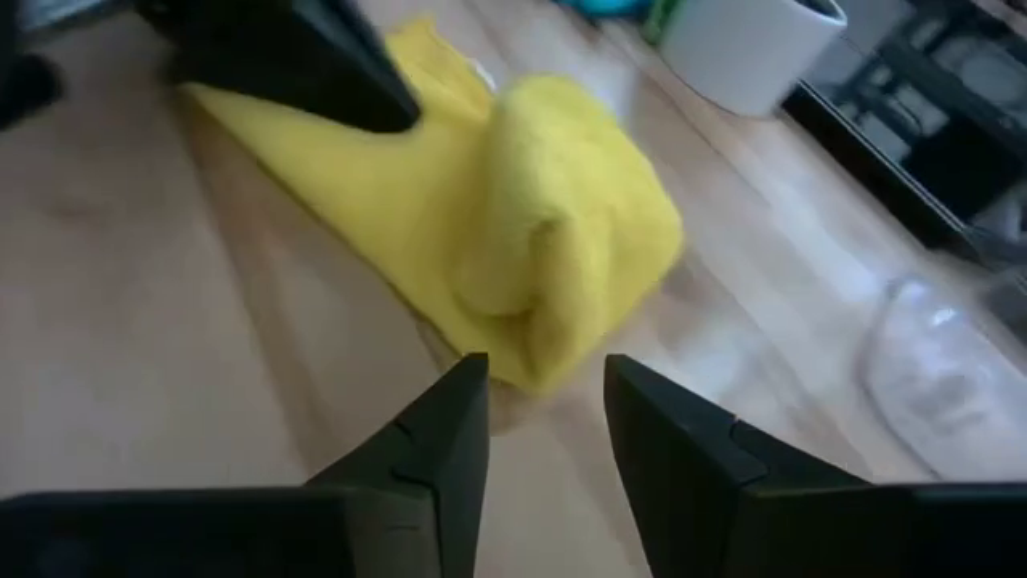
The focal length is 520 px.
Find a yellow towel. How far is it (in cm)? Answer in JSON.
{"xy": [501, 206], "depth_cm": 14.8}
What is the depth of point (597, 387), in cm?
17.7
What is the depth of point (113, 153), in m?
0.160
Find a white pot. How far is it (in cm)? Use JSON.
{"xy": [743, 45], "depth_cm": 32.6}
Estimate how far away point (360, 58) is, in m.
0.175
